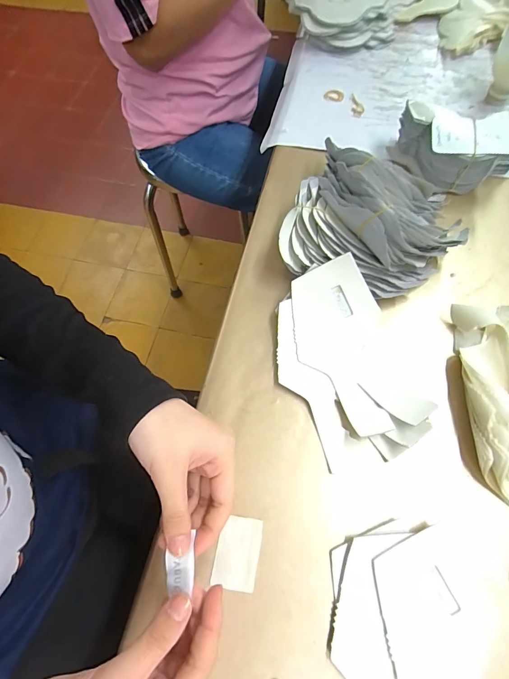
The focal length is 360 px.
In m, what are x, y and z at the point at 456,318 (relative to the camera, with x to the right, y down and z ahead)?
(0.211, -0.021, 0.374)

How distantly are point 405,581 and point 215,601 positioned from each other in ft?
0.527

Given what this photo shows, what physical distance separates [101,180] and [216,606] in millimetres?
1549

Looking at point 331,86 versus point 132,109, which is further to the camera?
point 132,109

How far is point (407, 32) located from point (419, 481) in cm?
65.3

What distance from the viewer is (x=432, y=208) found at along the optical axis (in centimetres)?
40.4

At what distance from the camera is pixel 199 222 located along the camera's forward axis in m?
1.533

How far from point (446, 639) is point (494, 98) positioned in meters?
0.636

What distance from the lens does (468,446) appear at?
1.114ft

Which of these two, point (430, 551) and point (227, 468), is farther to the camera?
point (430, 551)

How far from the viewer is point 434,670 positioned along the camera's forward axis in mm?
271

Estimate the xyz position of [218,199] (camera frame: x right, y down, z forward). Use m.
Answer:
(-0.075, -0.291, 0.743)

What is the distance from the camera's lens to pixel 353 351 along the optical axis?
367 millimetres

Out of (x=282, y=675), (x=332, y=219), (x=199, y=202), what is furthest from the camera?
(x=199, y=202)

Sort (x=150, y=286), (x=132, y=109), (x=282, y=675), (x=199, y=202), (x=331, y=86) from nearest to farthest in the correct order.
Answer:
1. (x=282, y=675)
2. (x=331, y=86)
3. (x=132, y=109)
4. (x=150, y=286)
5. (x=199, y=202)

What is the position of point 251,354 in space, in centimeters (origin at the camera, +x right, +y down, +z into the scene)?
(-0.4, 1.6, 38.8)

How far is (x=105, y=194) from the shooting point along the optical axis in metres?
1.410

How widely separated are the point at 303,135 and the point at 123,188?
1.117 metres

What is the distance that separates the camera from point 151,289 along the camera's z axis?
48.30 inches

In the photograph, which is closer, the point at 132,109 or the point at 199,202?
the point at 132,109

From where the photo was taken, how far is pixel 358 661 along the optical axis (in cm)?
27.4

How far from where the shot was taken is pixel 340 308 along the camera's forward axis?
1.227 ft

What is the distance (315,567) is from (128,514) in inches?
8.66
